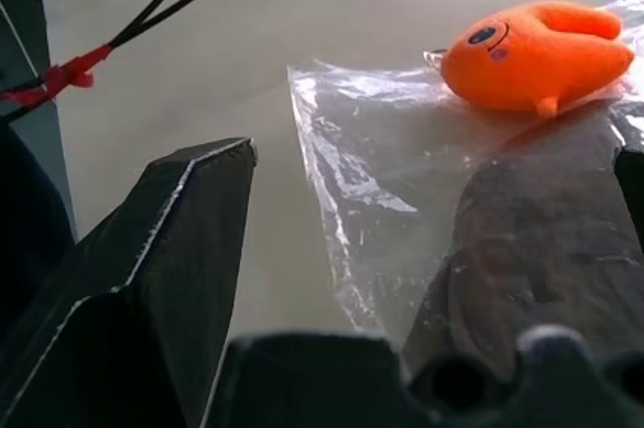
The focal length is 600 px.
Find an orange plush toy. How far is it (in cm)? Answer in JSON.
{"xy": [542, 55], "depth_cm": 30.0}
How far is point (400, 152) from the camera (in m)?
0.33
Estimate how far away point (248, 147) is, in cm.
10.3
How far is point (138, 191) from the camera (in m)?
0.07
